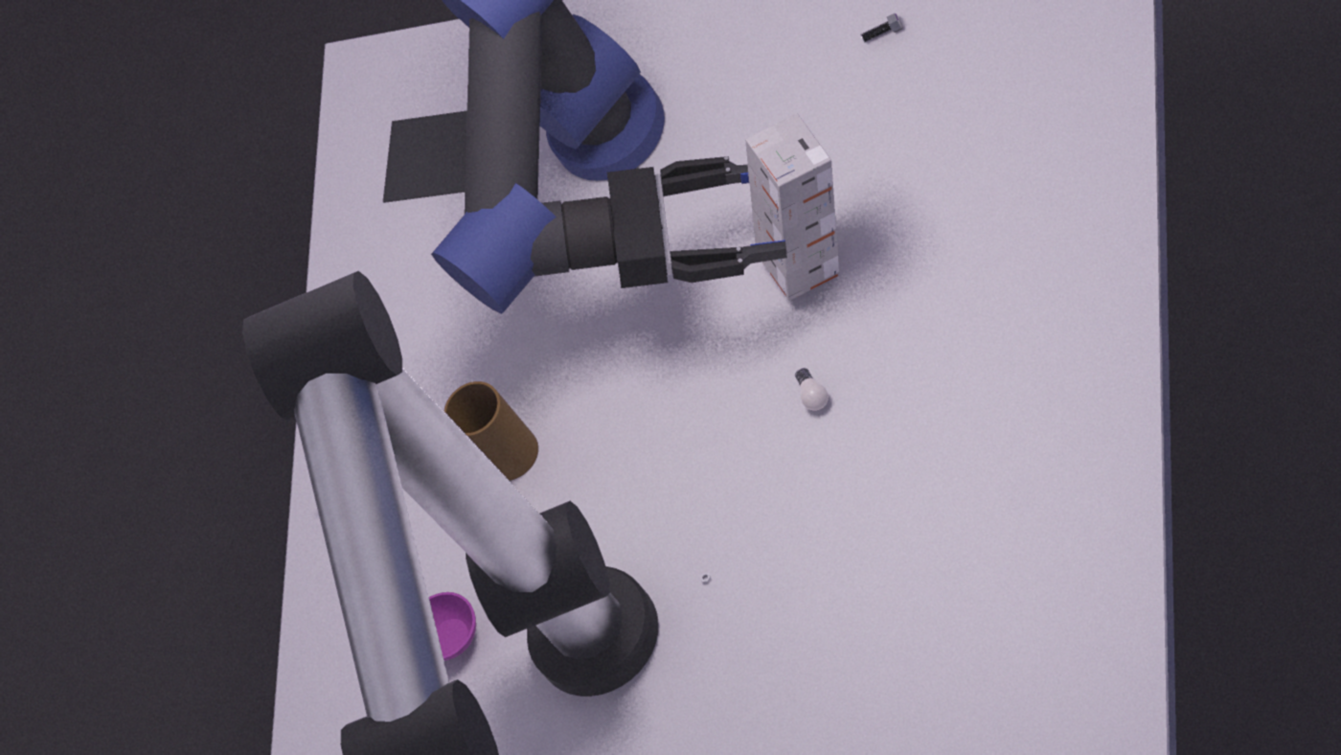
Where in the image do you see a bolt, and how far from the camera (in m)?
[883, 28], 5.529 m

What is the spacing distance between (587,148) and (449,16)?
3.519 feet

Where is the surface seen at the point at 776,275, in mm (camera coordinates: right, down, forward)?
(114, -110, 5394)

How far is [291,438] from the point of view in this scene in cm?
637.3

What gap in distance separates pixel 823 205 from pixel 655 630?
0.484 meters

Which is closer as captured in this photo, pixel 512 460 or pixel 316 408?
pixel 316 408

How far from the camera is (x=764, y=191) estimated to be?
17.307 ft

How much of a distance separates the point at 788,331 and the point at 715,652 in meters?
0.380

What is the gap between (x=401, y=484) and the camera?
4.900 meters

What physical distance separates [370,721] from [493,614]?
0.527 m

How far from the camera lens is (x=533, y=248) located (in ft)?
17.366

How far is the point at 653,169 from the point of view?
5.337 m

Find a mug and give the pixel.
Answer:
(493, 427)

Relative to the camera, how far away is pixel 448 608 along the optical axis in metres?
5.380

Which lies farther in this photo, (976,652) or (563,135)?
(563,135)

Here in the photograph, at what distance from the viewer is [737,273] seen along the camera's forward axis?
529.6 cm

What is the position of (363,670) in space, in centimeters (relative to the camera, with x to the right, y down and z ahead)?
(-28.5, 27.1, 462.4)

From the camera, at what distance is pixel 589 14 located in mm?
5704
